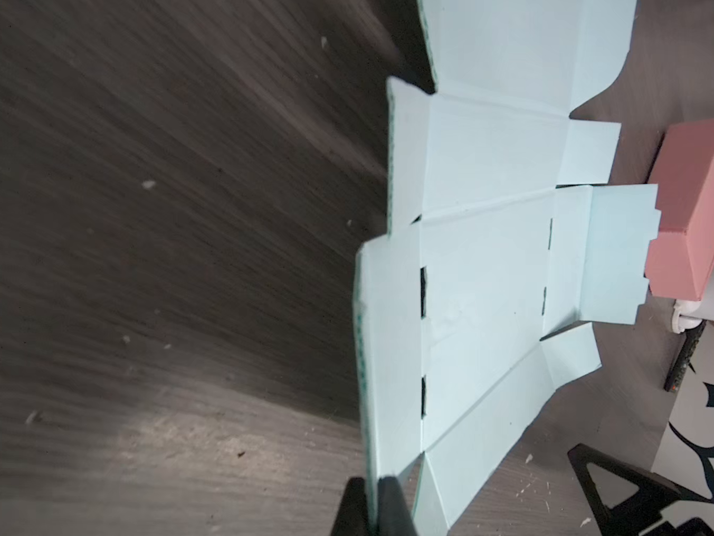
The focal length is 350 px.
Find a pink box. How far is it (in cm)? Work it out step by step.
Location: (692, 160)
Opposite edges: (685, 299), (691, 122)
Span in the image = √((691 − 685)² + (299 − 122)²) = 177 px
Real span ≈ 16.9 cm
Distance = focal length × real span ÷ span in the image = 350 × 16.9 ÷ 177 = 33.4 cm
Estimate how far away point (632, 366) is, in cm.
42.7
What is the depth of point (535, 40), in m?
0.17
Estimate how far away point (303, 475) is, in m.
0.15
